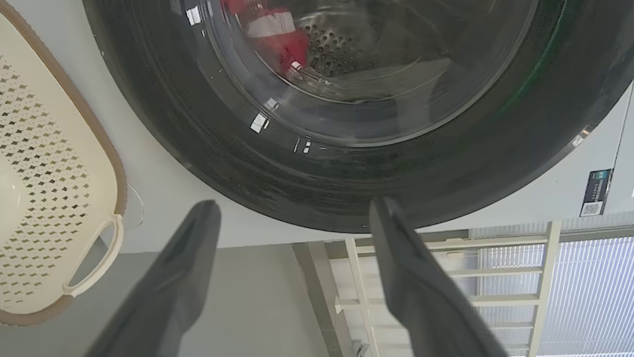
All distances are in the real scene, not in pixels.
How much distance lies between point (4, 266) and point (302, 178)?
35.4cm

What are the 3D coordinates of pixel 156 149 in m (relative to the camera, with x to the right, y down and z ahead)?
(-0.195, -0.035, 0.453)

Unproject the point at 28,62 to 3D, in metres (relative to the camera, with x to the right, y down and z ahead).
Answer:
(-0.303, -0.122, 0.376)

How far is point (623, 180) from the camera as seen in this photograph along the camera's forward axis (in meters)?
0.425

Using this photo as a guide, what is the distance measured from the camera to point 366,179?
0.406 meters

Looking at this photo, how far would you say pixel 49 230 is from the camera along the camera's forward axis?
1.457ft

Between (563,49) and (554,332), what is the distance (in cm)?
198.4

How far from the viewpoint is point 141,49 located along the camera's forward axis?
1.115 ft

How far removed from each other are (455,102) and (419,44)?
0.078 m

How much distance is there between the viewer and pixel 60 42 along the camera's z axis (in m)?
0.383

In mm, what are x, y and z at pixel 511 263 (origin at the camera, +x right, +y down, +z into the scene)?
(807, 355, 1621)

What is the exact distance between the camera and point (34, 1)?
0.361 m

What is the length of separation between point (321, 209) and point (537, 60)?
24.5 cm

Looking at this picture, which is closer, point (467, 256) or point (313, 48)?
point (313, 48)

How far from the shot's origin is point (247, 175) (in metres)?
0.409

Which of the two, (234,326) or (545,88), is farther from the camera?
(234,326)

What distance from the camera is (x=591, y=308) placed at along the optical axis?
5.714 ft

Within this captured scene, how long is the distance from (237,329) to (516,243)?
115.9cm

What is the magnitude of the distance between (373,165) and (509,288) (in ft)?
5.162

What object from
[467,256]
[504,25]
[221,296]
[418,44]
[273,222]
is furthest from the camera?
[467,256]

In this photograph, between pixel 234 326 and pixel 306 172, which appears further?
pixel 234 326

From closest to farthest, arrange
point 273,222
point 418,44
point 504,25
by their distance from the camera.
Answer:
point 504,25 → point 418,44 → point 273,222

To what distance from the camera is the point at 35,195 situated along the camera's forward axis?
1.536 ft
